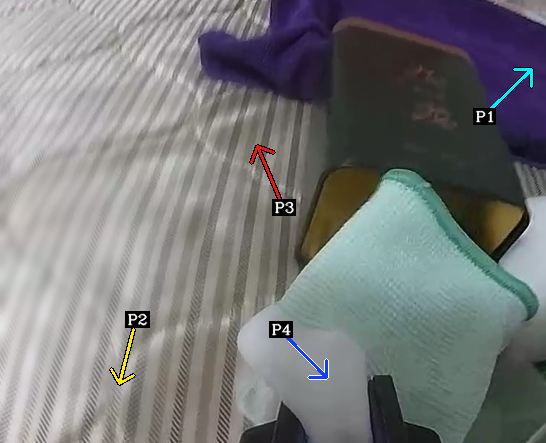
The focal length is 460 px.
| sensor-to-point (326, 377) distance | 97 mm |
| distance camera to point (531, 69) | 368 mm |
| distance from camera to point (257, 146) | 235 mm |
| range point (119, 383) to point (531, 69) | 422 mm |
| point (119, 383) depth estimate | 147 mm |
